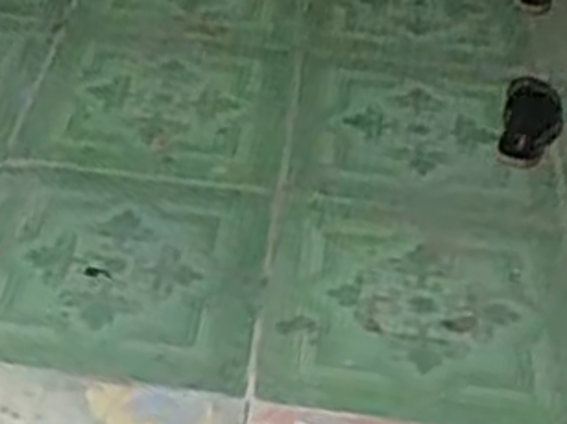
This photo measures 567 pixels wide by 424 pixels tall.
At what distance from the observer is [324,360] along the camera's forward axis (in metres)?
1.373

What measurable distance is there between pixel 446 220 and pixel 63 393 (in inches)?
23.42

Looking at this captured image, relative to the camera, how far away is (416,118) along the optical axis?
1723 mm

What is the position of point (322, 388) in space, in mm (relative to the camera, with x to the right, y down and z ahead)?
(44, 204, 1343)

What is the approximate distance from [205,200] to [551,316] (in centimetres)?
46.4

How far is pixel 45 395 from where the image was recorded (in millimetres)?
1279

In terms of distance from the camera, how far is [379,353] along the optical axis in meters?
1.391

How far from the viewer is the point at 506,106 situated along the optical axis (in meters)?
1.790

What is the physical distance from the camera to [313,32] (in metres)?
1.759

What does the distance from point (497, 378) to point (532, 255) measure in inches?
9.10

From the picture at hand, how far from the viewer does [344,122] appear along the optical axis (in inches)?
66.06

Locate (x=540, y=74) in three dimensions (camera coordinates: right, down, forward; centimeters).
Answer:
(39.1, -21.1, 184.1)

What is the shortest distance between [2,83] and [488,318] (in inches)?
31.08

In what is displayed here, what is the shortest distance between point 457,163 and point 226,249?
0.405 meters

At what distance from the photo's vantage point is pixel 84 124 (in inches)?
64.33

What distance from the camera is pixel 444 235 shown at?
1575 millimetres

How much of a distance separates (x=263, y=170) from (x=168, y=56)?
0.309 m

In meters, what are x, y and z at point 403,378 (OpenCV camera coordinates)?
(0.139, 0.196, 1.369)
